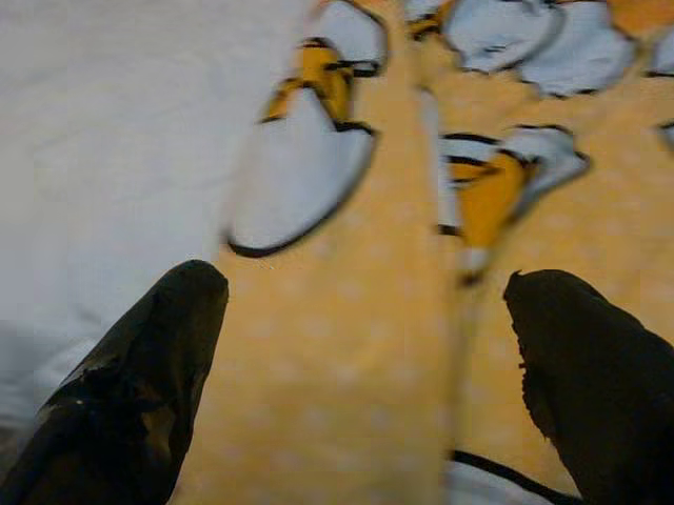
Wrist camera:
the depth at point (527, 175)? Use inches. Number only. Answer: 10.4
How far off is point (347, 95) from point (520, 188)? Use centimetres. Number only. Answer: 12.3
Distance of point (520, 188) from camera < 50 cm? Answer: yep
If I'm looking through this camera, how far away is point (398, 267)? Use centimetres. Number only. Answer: 21.6
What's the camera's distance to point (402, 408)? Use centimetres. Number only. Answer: 20.3
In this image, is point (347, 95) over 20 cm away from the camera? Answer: yep
